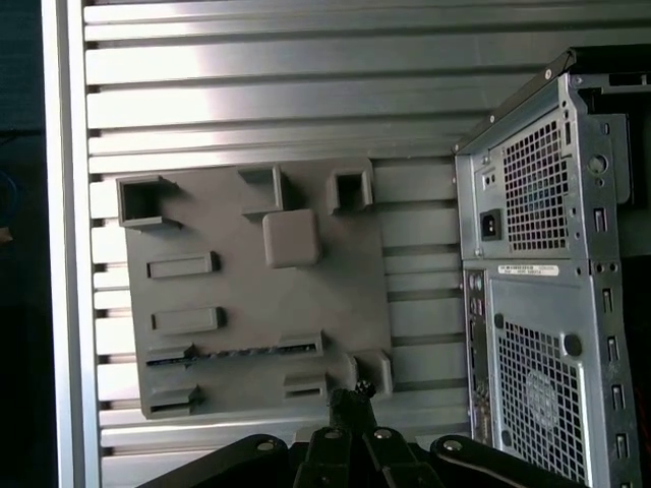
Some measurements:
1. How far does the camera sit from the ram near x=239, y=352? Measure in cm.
Approximately 33.5 centimetres
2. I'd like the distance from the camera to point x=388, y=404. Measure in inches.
Approximately 13.8 inches
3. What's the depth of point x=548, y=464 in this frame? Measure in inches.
Approximately 9.1 inches
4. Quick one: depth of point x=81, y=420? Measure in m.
Approximately 0.345 metres
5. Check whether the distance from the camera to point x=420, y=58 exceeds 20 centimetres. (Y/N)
Y
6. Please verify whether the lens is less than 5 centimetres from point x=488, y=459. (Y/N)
N
